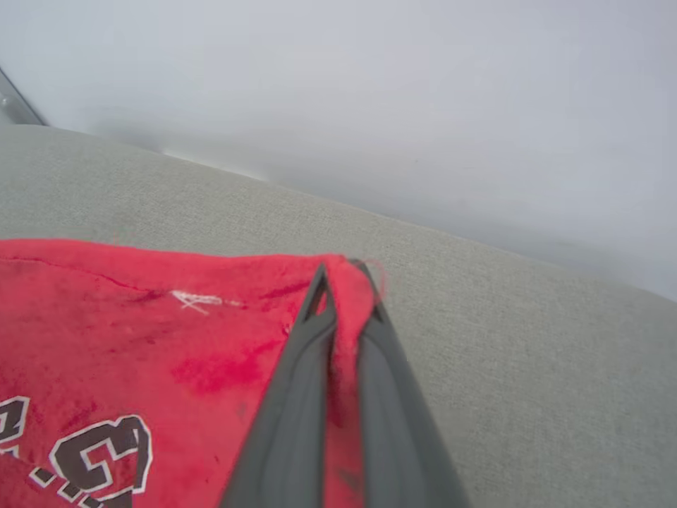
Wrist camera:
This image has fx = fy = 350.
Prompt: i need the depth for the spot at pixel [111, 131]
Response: 30.0 inches.

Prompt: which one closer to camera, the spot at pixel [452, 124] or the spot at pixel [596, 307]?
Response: The spot at pixel [596, 307].

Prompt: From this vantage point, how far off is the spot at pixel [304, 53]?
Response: 17.6 inches.

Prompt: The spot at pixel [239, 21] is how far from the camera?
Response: 17.5 inches.

